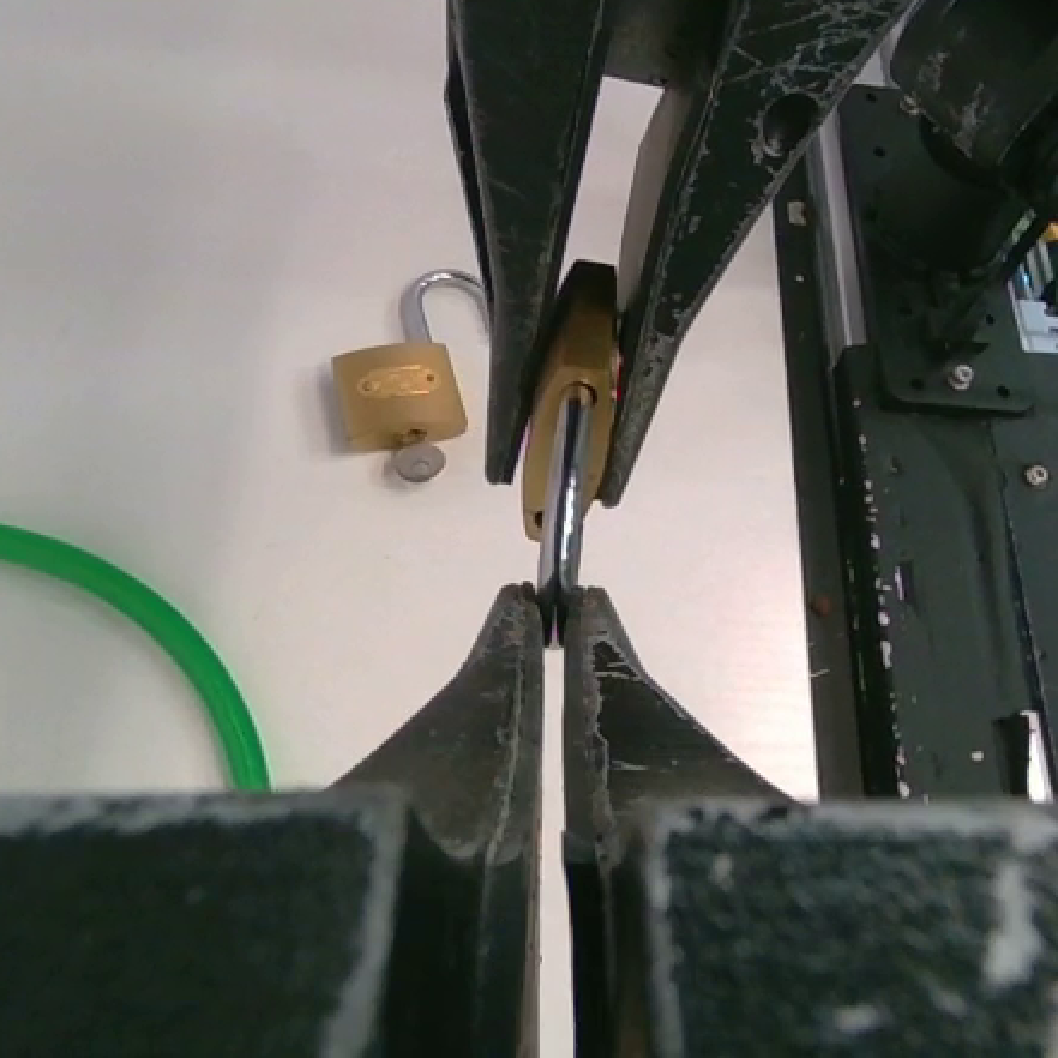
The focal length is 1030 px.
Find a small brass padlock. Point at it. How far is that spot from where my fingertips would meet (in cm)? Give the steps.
Where the fingertips would meet: at (558, 608), depth ~ 14.9 cm
Small brass padlock: at (397, 380), depth ~ 41.2 cm
Forward = object depth - fingertip depth = 41.2 - 14.9 = 26.3 cm
Right of the fingertips ~ -6.7 cm
Down from the fingertips ~ -6.0 cm
Distance = sqrt(forward**2 + right**2 + down**2) = sqrt(26.3**2 + (-6.7)**2 + (-6.0)**2) = 27.8 cm
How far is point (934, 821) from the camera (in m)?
0.034
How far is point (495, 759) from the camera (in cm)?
8.5
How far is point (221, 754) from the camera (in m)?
0.353
